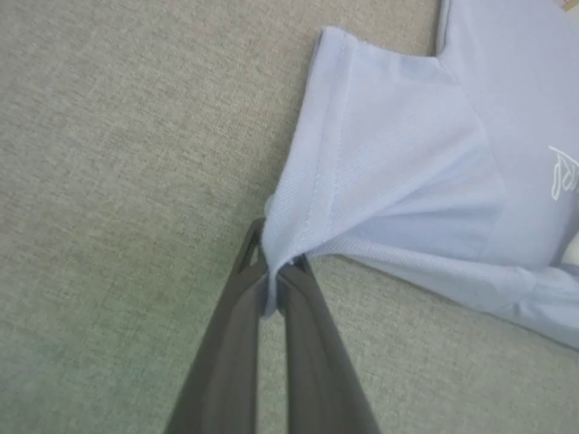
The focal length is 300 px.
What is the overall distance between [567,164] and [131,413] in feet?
0.88

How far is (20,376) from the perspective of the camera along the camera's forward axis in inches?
3.64

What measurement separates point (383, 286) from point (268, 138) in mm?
86

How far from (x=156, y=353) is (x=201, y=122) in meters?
0.10

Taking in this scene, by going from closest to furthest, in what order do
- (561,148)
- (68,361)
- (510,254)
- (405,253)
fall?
(68,361) < (405,253) < (510,254) < (561,148)

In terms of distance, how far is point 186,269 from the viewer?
0.12 meters

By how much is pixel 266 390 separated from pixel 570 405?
6.81 inches

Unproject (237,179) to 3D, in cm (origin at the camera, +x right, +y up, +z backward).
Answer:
(-2.3, 1.6, -12.6)

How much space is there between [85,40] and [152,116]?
0.147 ft

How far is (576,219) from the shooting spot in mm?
184

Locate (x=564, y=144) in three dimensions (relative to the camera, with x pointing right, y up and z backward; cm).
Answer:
(17.8, 4.7, -19.9)

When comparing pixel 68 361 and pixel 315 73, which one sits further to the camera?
pixel 315 73

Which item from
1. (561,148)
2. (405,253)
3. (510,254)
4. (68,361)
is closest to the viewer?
(68,361)

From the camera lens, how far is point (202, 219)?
119 mm

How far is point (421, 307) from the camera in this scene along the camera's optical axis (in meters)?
0.15

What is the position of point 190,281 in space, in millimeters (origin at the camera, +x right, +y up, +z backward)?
(-39, -25, -115)

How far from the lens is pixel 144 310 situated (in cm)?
10.8

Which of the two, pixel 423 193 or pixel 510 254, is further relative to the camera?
pixel 510 254

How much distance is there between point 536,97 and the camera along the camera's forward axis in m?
0.20

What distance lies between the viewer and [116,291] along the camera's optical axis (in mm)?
105

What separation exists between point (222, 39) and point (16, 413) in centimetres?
17.2

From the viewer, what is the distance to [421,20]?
18.4cm

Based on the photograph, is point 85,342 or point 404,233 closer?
point 85,342
